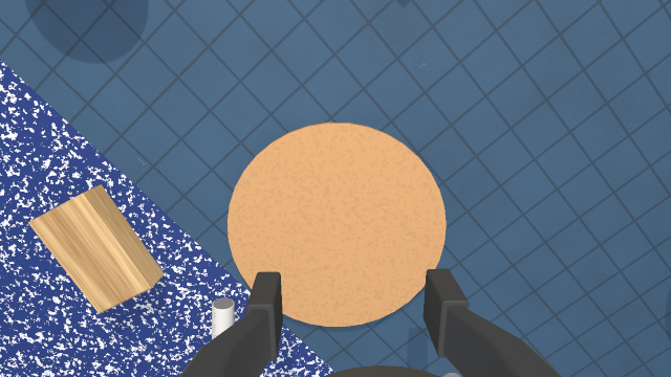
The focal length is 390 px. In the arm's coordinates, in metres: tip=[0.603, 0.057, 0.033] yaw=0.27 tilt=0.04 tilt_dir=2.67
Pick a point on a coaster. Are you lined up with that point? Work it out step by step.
Coaster: pixel (338, 222)
Going straight down, the gripper lands at: (350, 259)
Gap right in the picture ≈ -0.005 m
Gap up in the picture ≈ 0.018 m
Picture right, in the arm's axes = (cos(yaw), sin(yaw)) = (cos(0.27), sin(0.27)) = (0.964, 0.267)
Picture up, in the arm's axes = (-sin(yaw), cos(yaw)) = (-0.267, 0.964)
Move = gap right · picture right + gap up · picture up = -0.005 · (0.964, 0.267) + 0.018 · (-0.267, 0.964) = (-0.010, 0.016) m
New position = tip + move = (0.603, 0.057) + (-0.010, 0.016) = (0.593, 0.073) m
Distance to move = √((-0.010)² + 0.016²) = 0.019 m
Lined up (within 0.02 m)? 0.019 < 0.02, so yes
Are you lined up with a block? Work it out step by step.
Block: pixel (98, 249)
Going straight down, the gripper lands at: (350, 259)
Gap right in the picture ≈ -0.110 m
Gap up in the picture ≈ 0.011 m
Picture right, in the arm's axes = (cos(yaw), sin(yaw)) = (cos(0.27), sin(0.27)) = (0.964, 0.267)
Picture up, in the arm's axes = (-sin(yaw), cos(yaw)) = (-0.267, 0.964)
Move = gap right · picture right + gap up · picture up = -0.110 · (0.964, 0.267) + 0.011 · (-0.267, 0.964) = (-0.109, -0.019) m
New position = tip + move = (0.603, 0.057) + (-0.109, -0.019) = (0.494, 0.038) m
Distance to move = √((-0.109)² + (-0.019)²) = 0.111 m
Lined up (within 0.02 m)? 0.111 ≥ 0.02, so no
